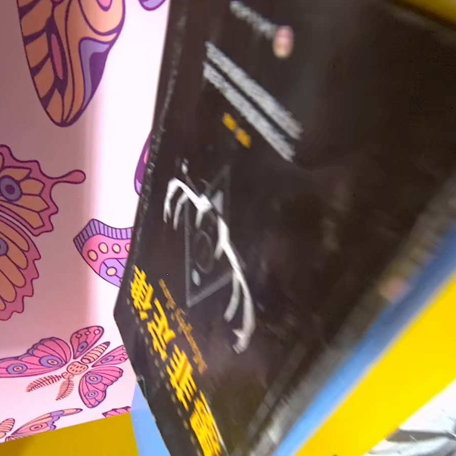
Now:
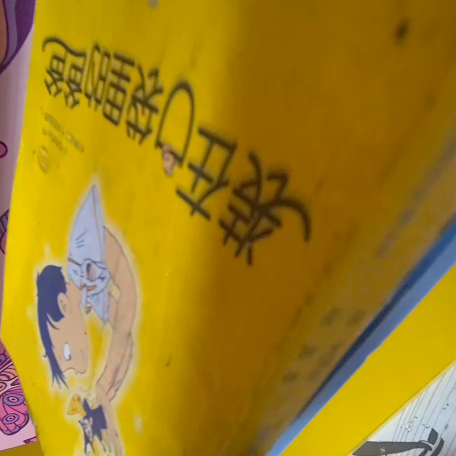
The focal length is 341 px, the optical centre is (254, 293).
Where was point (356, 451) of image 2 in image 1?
[390, 436]
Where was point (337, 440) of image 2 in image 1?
[371, 427]
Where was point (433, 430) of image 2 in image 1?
out of view
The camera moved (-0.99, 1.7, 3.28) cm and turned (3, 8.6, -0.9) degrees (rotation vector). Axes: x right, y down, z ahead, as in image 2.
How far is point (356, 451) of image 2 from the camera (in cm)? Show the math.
Match in image 1: (390, 436)
Lens distortion: small, but non-square pixels can throw off triangulation
Depth ≈ 25.7 cm
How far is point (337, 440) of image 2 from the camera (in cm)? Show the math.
Match in image 1: (371, 427)
Lens distortion: small, but non-square pixels can throw off triangulation
Depth ≈ 25.7 cm
